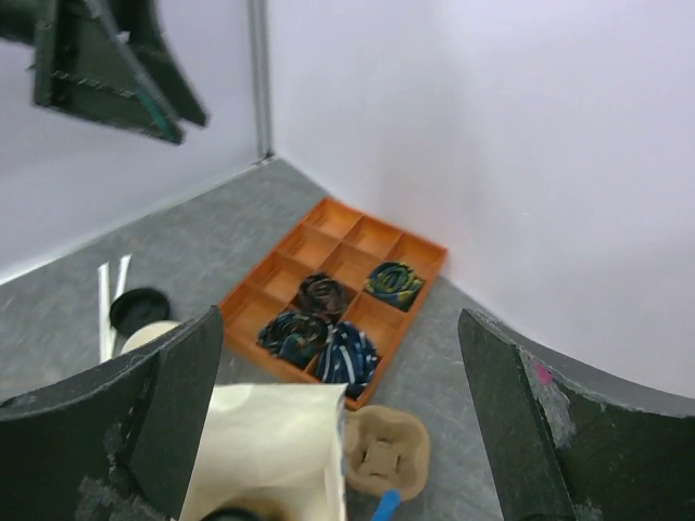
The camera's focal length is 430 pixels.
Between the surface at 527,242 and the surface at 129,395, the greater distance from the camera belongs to the surface at 527,242.
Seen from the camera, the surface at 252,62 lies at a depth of 34.2 inches.
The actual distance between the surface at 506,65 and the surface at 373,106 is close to 9.9 inches.
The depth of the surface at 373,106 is 28.7 inches.
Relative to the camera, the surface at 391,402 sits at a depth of 24.1 inches.
